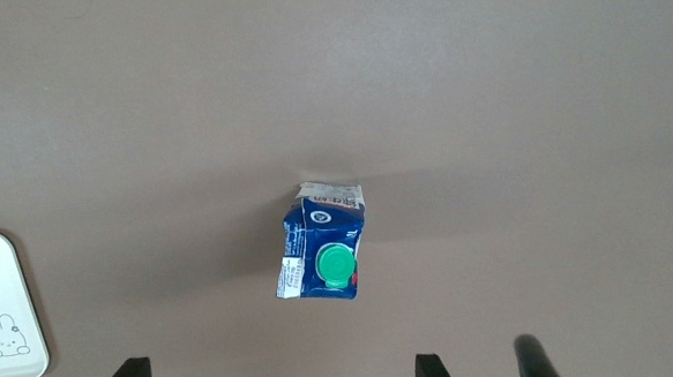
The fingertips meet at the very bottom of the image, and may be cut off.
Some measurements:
Question: What's the depth of the green cap in this frame? In millimeters, please.
Answer: 366 millimeters.

Question: Lateral shift needed to align the end effector with the green cap? In millimeters, please.
Answer: Right: 31 millimeters.

